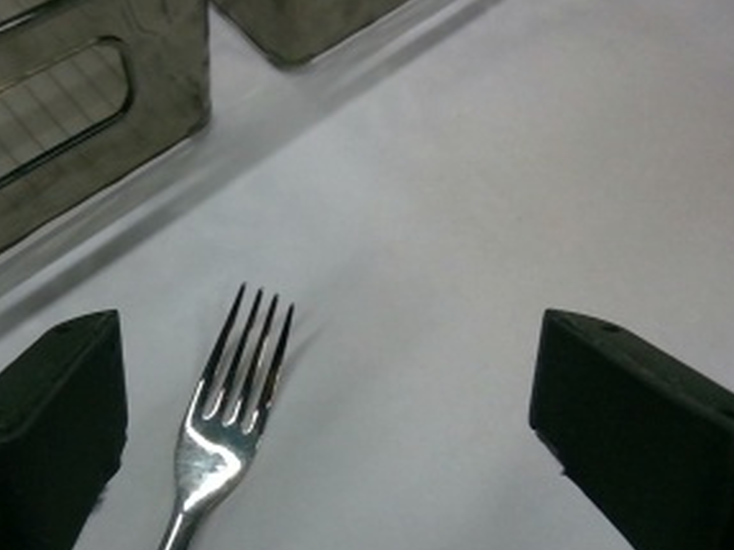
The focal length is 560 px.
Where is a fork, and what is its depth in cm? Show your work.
Pixel: (223, 423)
Endpoints: (178, 443), (248, 468)
Size in the image = √((248 - 178)² + (468 - 443)²) = 74 px
True size ≈ 2.2 cm
Depth = focal length × true size / size in the image = 560 × 2.2 / 74 = 16.6 cm
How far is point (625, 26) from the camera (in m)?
0.249
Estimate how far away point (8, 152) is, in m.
0.199
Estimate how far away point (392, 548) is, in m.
0.161
